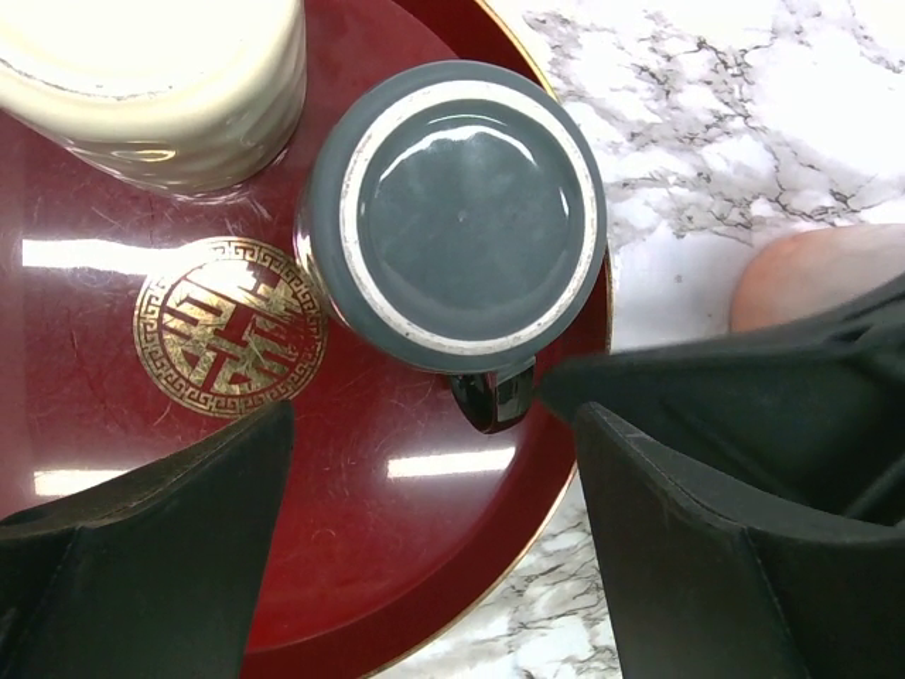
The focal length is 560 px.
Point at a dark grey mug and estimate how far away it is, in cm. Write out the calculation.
Pixel: (450, 219)
Edge pixels: (337, 124), (578, 312)
Size in the image = sqrt((578 - 337)**2 + (312 - 124)**2) = 306 px
Real size ~ 8.0 cm
Distance from the camera = focal length * real size / size in the image = 560 * 8.0 / 306 = 14.6 cm
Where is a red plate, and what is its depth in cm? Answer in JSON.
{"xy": [136, 343], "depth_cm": 20.5}
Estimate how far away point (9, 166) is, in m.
0.19
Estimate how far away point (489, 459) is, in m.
0.25
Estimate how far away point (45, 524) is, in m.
0.07
